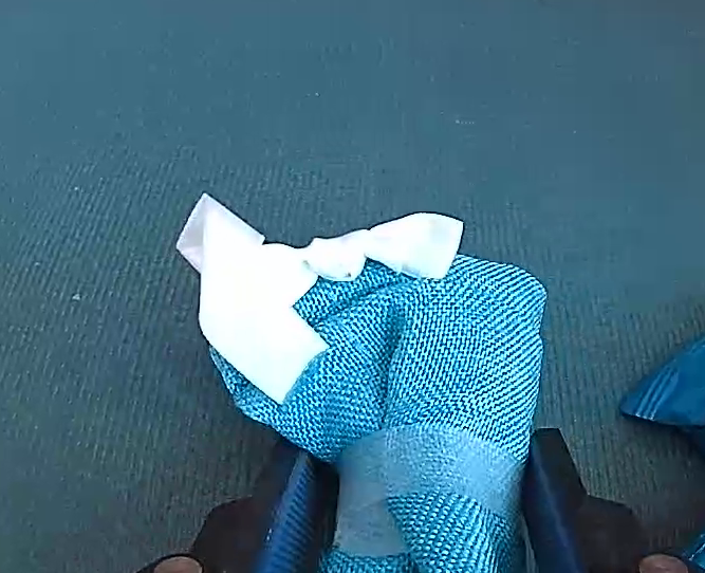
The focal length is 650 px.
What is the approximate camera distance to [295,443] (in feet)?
0.344

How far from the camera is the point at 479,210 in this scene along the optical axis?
17.6 centimetres

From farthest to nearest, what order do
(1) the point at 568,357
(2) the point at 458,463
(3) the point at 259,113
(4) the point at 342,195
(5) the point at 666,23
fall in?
(5) the point at 666,23
(3) the point at 259,113
(4) the point at 342,195
(1) the point at 568,357
(2) the point at 458,463

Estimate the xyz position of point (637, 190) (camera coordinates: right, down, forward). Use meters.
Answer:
(0.087, -0.029, 0.184)

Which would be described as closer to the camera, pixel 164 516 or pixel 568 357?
pixel 164 516

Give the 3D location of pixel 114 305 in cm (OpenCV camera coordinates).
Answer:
(-5.9, 0.5, 15.3)

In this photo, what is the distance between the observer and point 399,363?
104 millimetres

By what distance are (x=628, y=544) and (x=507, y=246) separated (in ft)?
0.333

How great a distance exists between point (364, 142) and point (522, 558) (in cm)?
13.0

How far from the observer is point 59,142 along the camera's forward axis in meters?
0.189

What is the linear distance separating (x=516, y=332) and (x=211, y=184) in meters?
0.104

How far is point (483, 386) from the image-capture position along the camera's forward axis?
0.335ft

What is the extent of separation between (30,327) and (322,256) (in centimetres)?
8.7

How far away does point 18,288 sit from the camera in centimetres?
15.5

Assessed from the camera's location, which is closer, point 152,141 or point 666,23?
point 152,141

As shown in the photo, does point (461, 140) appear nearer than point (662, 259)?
No

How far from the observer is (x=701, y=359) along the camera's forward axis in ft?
0.431

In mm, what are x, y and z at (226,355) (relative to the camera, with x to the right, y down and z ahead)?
(-20, 11, 102)

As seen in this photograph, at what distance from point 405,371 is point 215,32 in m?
0.175

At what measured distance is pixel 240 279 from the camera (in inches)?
4.05

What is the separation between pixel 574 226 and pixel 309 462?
0.354 ft

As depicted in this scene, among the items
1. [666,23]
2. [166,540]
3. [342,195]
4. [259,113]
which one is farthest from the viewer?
[666,23]

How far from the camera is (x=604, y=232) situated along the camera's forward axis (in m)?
0.173
